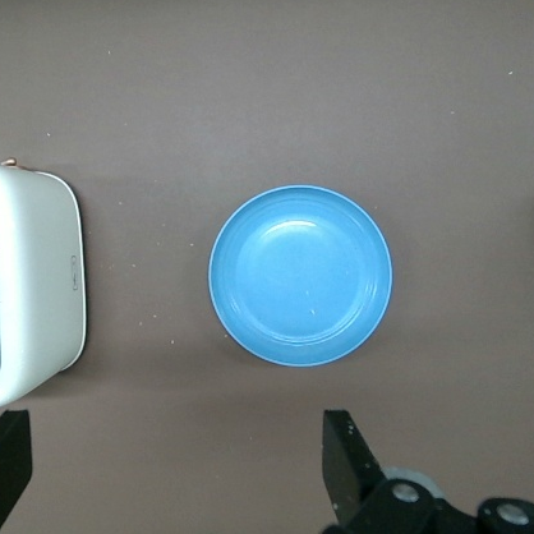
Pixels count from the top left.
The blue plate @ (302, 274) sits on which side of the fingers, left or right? right
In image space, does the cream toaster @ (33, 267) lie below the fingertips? no
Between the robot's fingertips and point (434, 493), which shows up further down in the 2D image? point (434, 493)
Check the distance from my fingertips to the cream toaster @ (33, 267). roughly 0.323 m
